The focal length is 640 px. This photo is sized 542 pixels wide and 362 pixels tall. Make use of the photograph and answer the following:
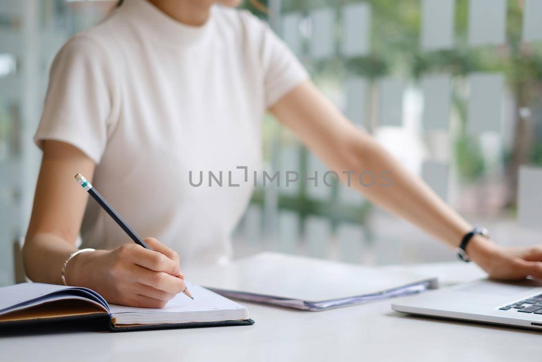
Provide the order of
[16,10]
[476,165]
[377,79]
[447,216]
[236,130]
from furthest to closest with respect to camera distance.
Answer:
1. [476,165]
2. [16,10]
3. [377,79]
4. [236,130]
5. [447,216]

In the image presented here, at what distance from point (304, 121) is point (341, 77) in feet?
3.10

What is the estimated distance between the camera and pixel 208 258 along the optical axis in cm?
125

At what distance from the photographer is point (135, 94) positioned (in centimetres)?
114

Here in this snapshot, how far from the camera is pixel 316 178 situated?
2217 millimetres

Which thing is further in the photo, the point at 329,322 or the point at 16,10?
the point at 16,10

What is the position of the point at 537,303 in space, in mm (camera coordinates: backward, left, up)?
(-756, -320, -147)

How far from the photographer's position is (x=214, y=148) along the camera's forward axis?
1242mm

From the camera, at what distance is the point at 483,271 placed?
105cm

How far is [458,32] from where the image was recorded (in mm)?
5366

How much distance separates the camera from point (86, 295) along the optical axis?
67cm

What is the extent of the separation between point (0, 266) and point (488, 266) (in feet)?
5.79

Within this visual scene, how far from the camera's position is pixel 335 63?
2.26m

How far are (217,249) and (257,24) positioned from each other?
0.50 metres

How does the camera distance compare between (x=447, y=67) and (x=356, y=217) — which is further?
(x=447, y=67)

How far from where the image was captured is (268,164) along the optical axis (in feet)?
7.82

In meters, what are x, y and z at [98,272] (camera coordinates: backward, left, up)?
(-0.71, 0.19, -0.10)

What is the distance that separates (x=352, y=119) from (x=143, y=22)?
88 cm

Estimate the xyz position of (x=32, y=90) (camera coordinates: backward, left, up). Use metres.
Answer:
(-2.19, 0.81, 0.31)

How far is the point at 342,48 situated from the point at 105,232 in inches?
42.7

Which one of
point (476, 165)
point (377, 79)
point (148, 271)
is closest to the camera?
point (148, 271)

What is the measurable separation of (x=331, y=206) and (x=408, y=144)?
210 cm

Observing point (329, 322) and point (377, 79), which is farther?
point (377, 79)
